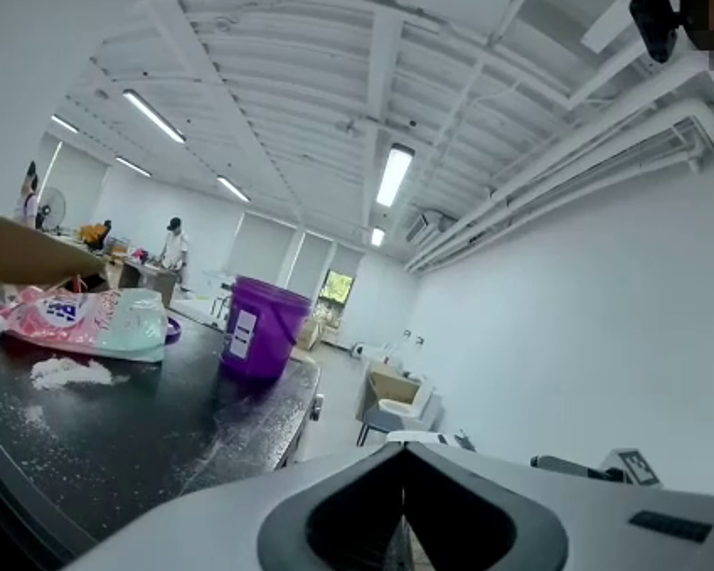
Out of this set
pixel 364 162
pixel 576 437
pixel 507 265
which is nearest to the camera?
pixel 576 437

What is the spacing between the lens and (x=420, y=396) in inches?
99.87

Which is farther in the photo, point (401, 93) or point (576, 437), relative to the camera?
point (401, 93)

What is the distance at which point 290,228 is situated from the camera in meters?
4.647

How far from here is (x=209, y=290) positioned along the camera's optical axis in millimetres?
4471

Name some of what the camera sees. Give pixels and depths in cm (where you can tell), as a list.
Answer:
- purple bucket [263,329]: 43.9 cm
- pink bag [81,322]

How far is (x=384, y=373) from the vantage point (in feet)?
9.129

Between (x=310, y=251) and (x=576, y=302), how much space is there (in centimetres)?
410.1

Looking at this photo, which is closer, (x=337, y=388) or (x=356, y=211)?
(x=337, y=388)

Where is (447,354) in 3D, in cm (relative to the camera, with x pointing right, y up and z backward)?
(106.0, -81.5, -280.8)

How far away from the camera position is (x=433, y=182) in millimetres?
2707

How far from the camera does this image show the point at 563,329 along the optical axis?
49.35 inches

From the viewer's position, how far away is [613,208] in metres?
1.091

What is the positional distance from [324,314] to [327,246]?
1.208 meters

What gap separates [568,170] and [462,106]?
2.857ft

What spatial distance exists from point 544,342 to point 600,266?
60.6 cm

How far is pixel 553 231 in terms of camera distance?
5.459 feet

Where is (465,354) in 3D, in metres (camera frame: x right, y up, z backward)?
(1.113, -0.706, -2.398)
